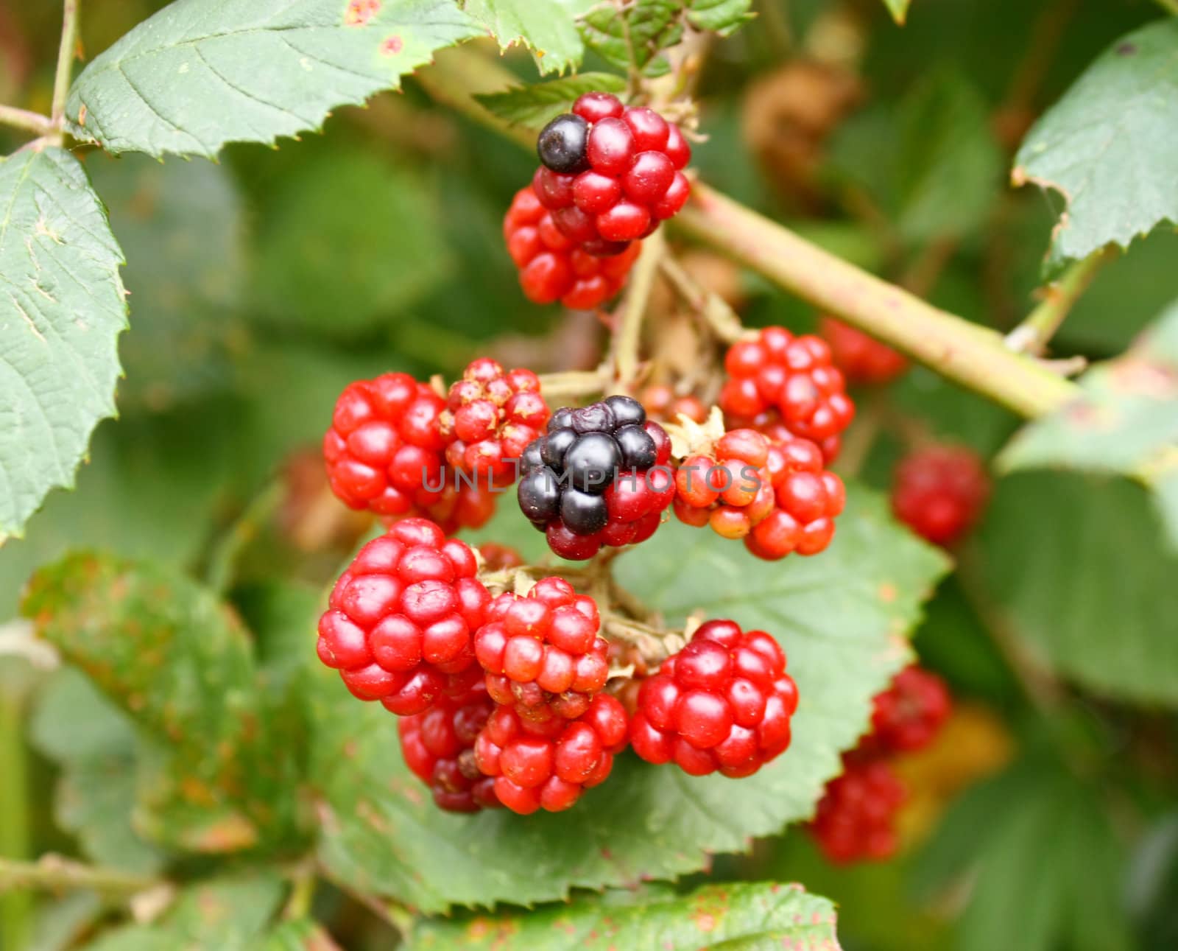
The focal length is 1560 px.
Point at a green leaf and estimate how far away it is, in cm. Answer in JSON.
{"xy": [637, 797], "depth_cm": 17.5}
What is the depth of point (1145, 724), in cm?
28.6
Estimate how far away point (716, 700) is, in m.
0.152
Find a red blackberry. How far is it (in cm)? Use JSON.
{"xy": [406, 618], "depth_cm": 14.7}
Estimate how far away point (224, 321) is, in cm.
25.4
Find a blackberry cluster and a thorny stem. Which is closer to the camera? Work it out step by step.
Blackberry cluster: pixel (872, 768), depth ≈ 22.9 cm
Thorny stem: pixel (875, 304), depth ≈ 18.4 cm
Comparison: 18.4 < 22.9
Answer: thorny stem
